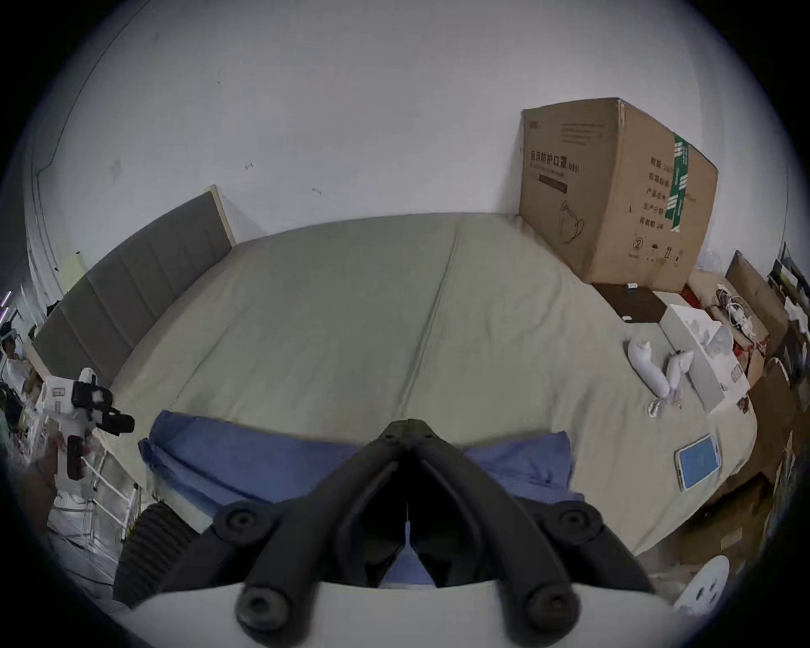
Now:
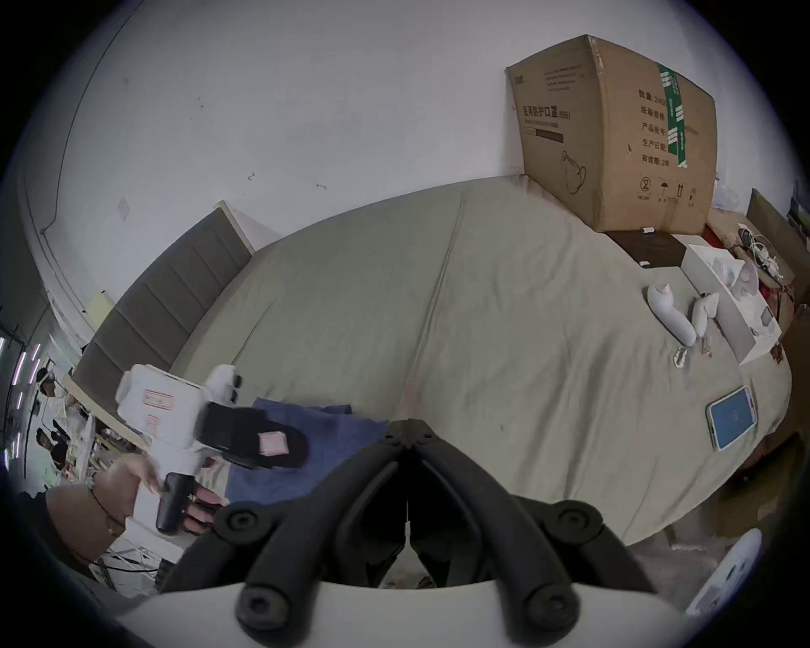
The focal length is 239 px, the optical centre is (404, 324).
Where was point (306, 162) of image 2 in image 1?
[307, 163]
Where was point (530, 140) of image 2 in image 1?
[532, 184]
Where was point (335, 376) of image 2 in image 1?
[316, 399]
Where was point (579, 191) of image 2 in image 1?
[573, 242]
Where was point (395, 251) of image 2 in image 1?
[386, 273]
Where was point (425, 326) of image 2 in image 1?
[416, 359]
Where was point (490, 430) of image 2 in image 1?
hidden
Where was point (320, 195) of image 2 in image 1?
[314, 200]
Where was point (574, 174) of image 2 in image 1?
[571, 225]
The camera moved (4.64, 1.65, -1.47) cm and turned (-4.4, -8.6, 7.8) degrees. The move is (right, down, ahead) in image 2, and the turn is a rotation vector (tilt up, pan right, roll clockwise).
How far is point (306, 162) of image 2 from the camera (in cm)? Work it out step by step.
Same point in image 1: (307, 163)
Lens distortion: too large to triangulate
Depth by eye ~ 88.3 cm
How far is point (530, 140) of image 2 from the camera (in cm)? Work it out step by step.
Same point in image 1: (532, 184)
Lens distortion: too large to triangulate
Depth by eye ~ 66.1 cm
